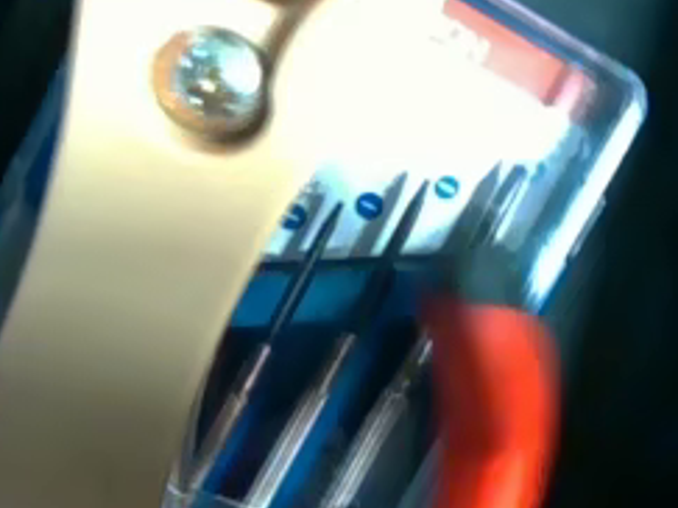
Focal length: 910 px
Q1. For this image, determine the depth of the spot at pixel (154, 269). Reply in plain English.
A1. Measured from the camera, the spot at pixel (154, 269) is 83 millimeters away.

Q2. Please report the distance between the lens and the spot at pixel (118, 107). Reply in plain English.
A2. The spot at pixel (118, 107) is at a depth of 75 millimeters.

Q3. Of the spot at pixel (182, 182) and the spot at pixel (618, 110), is the latter farther from the camera?
A3. Yes

Q4. How far apart, point to point, are the spot at pixel (99, 453) and the spot at pixel (280, 196)? Reply in plain English.
A4. The straight-line distance between the spot at pixel (99, 453) and the spot at pixel (280, 196) is 34 millimeters.

Q5. Could you check which is nearer to the camera, the spot at pixel (478, 138) or the spot at pixel (280, 196)? Reply in plain English.
A5. The spot at pixel (478, 138) and the spot at pixel (280, 196) differ in depth, and the closer of them is the spot at pixel (280, 196).

Q6. I need to know if the spot at pixel (99, 453) is closer than 40 millimeters to the camera.
A6. No

Q7. Work out how far the spot at pixel (118, 107) is from the spot at pixel (182, 182). Reply in plain English.
A7. From the spot at pixel (118, 107) to the spot at pixel (182, 182) it is 8 millimeters.

Q8. Based on this photo, what's the distance between the spot at pixel (478, 138) and the spot at pixel (618, 110)? Reply in plain English.
A8. The segment joining the spot at pixel (478, 138) and the spot at pixel (618, 110) has a length of 23 millimeters.

